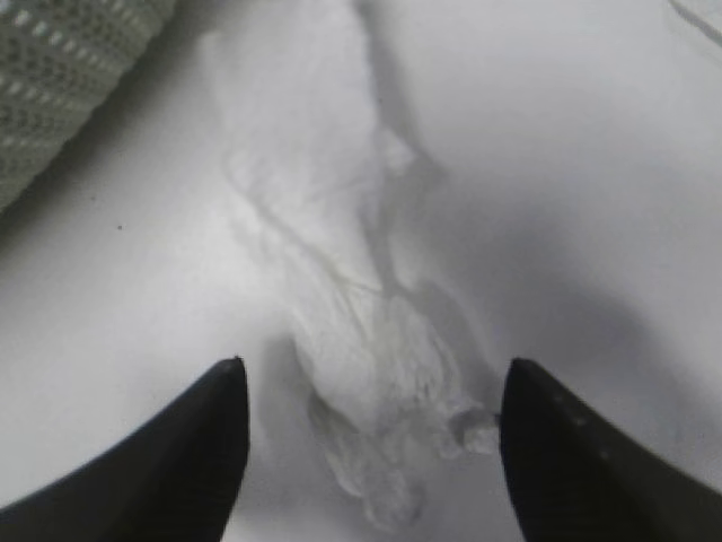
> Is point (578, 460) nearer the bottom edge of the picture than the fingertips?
yes
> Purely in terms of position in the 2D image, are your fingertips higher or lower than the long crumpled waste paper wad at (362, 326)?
lower
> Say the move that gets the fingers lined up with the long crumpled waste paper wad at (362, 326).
0.3 cm to the left, 1.0 cm up
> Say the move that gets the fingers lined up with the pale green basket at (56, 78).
6.0 cm to the left, 6.7 cm up
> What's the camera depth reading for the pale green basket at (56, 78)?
10.5 cm
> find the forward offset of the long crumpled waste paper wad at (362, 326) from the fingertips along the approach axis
1.8 cm
